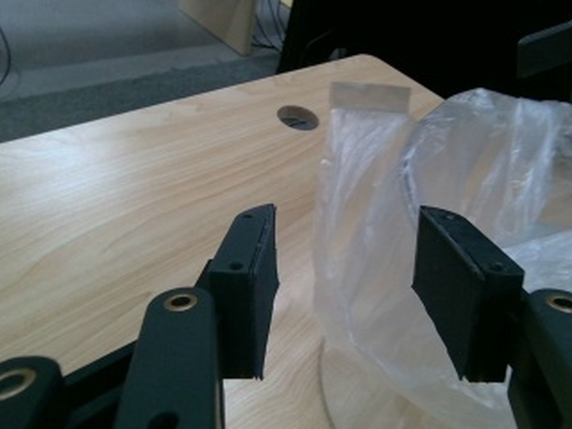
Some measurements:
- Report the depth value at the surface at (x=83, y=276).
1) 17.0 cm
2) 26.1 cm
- 2)
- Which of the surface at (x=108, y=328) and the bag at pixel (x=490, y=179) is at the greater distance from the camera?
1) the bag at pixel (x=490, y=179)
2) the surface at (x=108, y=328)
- 2)
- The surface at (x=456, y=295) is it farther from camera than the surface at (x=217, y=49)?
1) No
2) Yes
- 1)
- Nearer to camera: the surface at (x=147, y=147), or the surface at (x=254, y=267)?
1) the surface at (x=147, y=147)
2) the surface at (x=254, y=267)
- 2)
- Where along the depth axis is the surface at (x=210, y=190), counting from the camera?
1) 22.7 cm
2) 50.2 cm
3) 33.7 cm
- 3)
